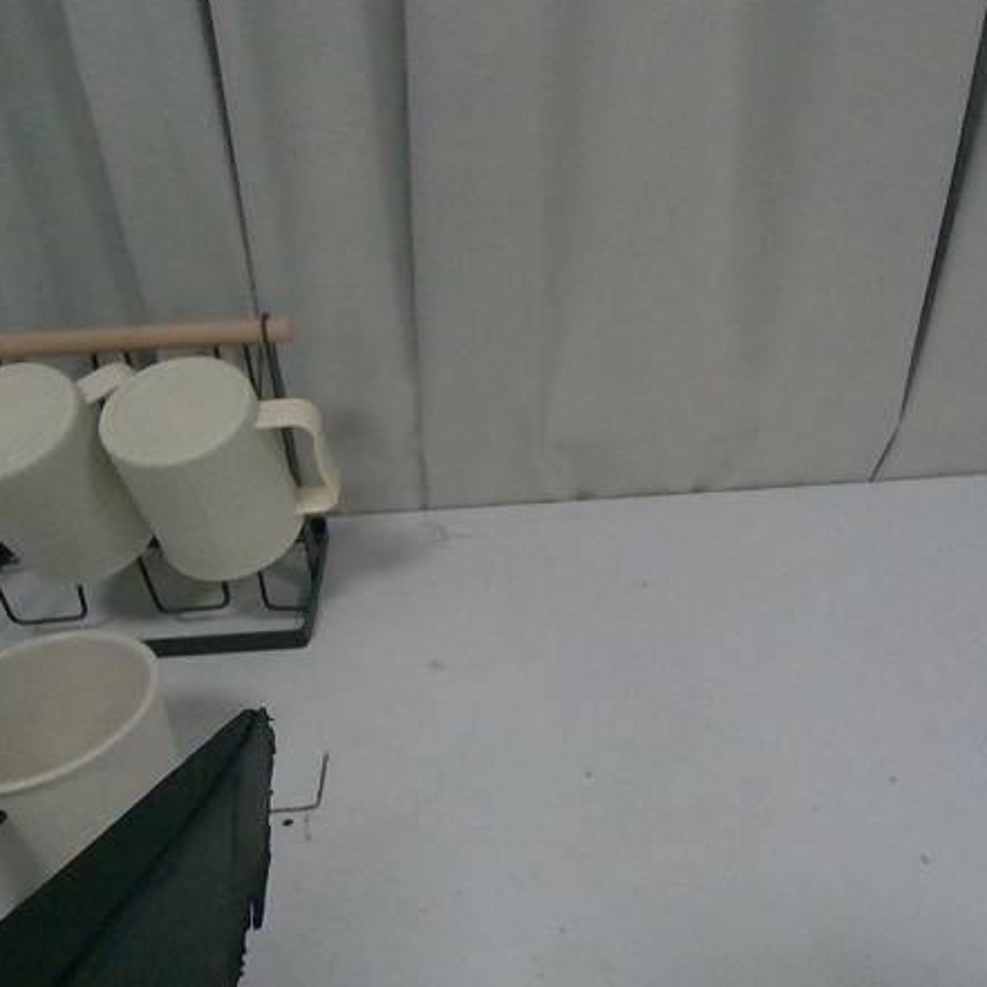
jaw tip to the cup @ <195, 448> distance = 36.2 centimeters
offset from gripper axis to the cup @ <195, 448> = 16.5 centimeters left; 11.3 centimeters down
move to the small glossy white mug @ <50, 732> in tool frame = 22.7 centimeters left; 22.0 centimeters down; 22.4 centimeters forward
